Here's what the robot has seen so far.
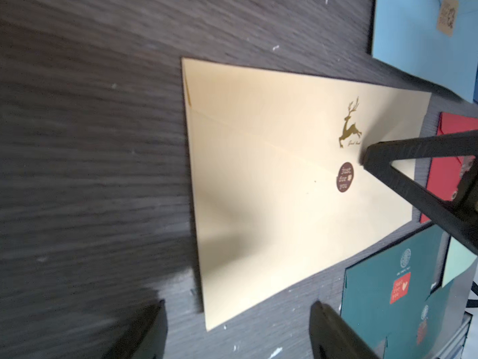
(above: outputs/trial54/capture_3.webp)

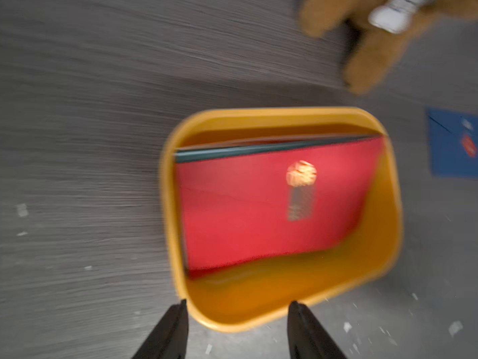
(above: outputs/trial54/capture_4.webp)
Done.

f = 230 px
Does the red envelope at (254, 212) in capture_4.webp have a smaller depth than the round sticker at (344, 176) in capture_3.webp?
no
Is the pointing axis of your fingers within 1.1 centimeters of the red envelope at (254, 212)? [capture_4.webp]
no
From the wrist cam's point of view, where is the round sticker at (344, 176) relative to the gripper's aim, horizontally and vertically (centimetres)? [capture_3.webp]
7.3 centimeters right, 3.0 centimeters up
